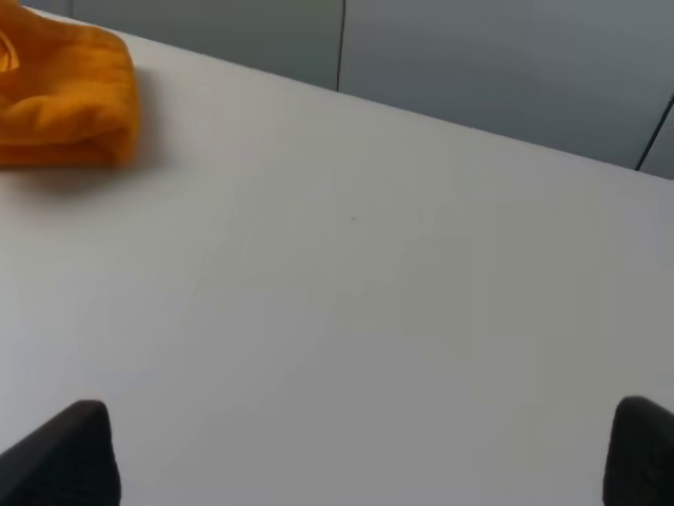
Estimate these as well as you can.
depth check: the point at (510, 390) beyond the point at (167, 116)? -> nope
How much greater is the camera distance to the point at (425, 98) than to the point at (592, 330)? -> about 30.6 cm
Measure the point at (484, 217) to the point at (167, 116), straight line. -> about 29.4 cm
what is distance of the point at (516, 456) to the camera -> about 38.3 cm
